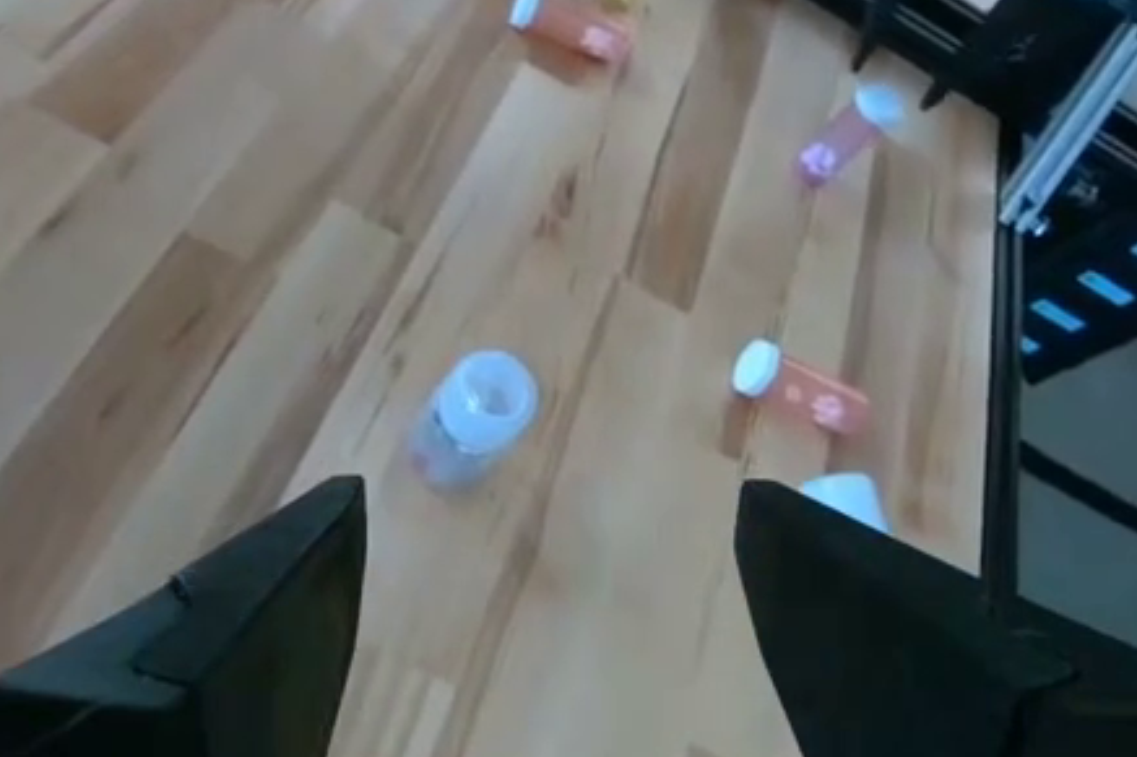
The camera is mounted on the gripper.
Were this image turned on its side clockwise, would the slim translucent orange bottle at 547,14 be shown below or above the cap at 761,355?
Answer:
above
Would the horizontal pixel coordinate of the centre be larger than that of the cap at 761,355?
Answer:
no
